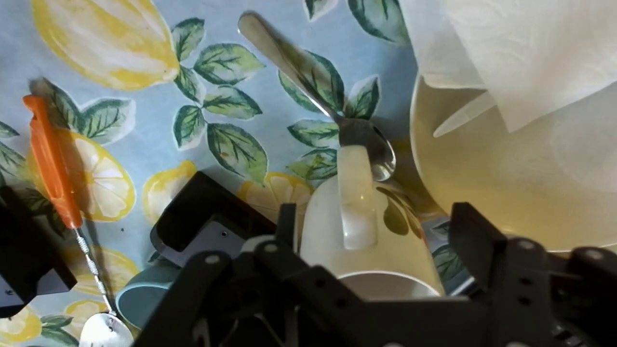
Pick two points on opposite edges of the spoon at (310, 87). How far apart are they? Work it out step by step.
Physical size: about 13.1 cm
Edges: (240, 16), (393, 171)
Size in the image = sqrt((393 - 240)^2 + (171 - 16)^2) = 218 px
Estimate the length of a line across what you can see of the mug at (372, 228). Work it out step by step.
Physical size: about 9.1 cm
Edges: (314, 191), (436, 269)
Size in the image = sqrt((436 - 314)^2 + (269 - 191)^2) = 145 px
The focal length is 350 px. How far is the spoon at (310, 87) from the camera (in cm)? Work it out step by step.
Depth = focal length * physical size / size in the image = 350 * 13.1 / 218 = 21.0 cm
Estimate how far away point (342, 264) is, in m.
0.172
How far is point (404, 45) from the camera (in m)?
0.204
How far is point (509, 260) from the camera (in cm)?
10.5
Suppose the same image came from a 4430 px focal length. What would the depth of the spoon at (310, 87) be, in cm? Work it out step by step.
Depth = focal length * physical size / size in the image = 4430 * 13.1 / 218 = 266.2 cm
